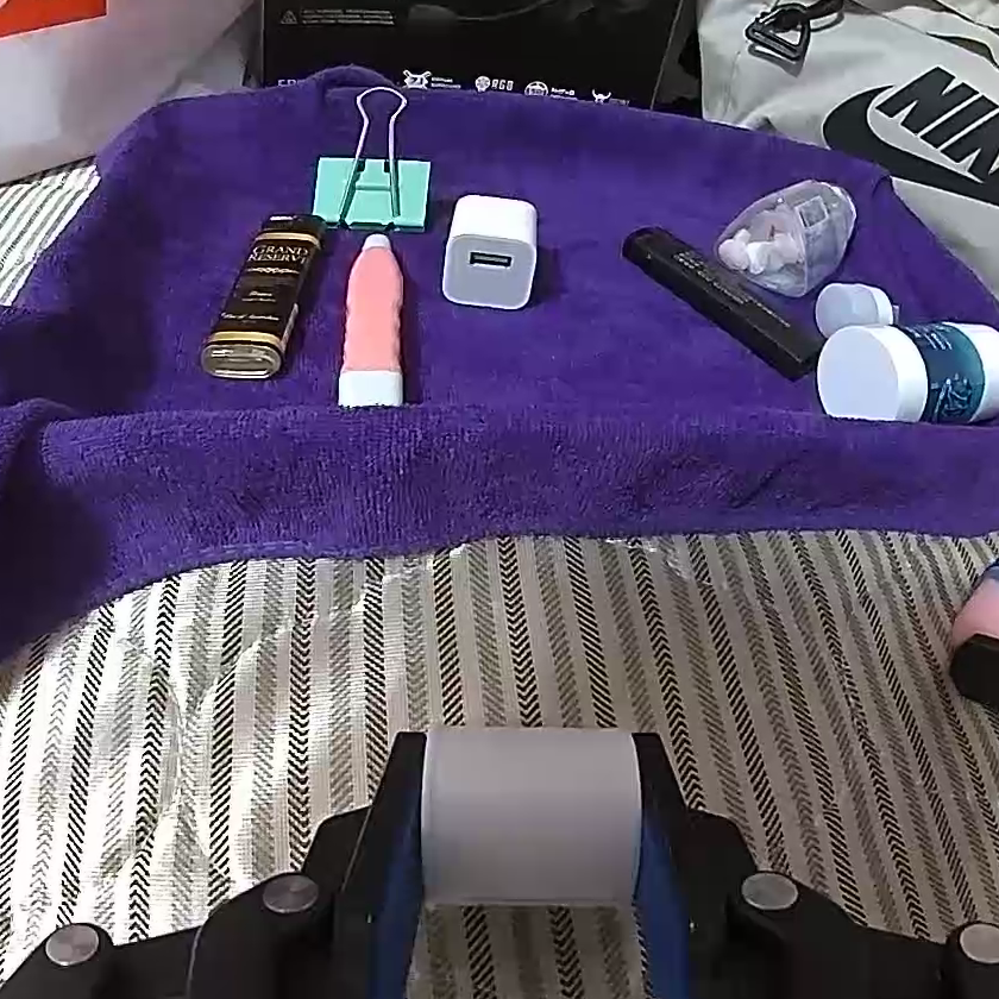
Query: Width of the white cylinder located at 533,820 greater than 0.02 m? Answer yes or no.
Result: Yes.
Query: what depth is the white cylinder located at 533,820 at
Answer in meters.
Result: 0.10 m.
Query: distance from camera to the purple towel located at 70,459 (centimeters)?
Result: 12 cm.
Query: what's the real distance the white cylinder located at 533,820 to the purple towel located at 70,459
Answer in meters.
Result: 0.11 m.
